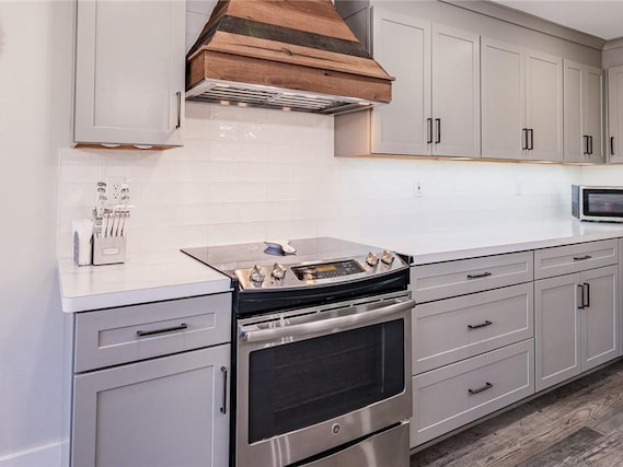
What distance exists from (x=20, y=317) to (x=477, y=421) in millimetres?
2138

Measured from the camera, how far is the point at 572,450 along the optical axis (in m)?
2.14

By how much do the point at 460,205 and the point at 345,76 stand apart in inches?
57.1

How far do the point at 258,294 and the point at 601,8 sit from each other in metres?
2.92

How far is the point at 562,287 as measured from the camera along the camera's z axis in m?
2.58

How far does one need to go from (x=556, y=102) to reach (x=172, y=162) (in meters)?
2.62

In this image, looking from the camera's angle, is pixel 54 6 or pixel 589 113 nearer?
pixel 54 6

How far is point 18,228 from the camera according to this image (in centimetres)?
183

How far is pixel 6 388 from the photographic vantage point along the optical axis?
183cm

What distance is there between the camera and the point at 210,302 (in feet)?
4.94

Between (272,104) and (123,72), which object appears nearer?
(123,72)

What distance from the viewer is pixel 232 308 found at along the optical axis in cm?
155

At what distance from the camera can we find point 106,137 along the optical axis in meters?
1.69

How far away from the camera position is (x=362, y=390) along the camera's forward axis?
5.96 ft

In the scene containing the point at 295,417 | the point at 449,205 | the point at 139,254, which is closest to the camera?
the point at 295,417

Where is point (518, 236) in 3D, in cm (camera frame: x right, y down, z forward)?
(117, 2, 255)

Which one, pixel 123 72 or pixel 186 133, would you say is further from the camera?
pixel 186 133

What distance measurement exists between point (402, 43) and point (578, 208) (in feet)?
6.96

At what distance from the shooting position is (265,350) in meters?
1.56

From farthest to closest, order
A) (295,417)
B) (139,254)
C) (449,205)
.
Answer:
(449,205) > (139,254) > (295,417)

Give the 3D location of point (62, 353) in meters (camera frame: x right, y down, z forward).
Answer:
(-1.05, 0.51, 1.92)

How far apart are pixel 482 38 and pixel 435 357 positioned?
190cm

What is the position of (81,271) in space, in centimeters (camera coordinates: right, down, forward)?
(-83, 14, 164)
